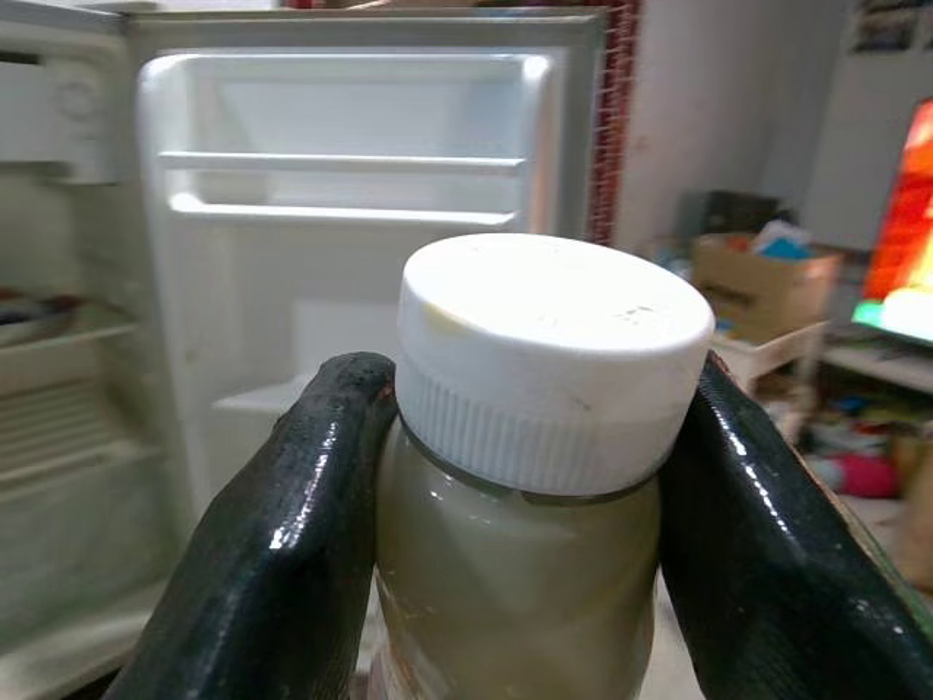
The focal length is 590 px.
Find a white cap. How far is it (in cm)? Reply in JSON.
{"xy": [556, 350], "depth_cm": 5.7}
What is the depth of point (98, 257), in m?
0.831
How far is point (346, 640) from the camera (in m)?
0.067
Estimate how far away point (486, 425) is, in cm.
6.1
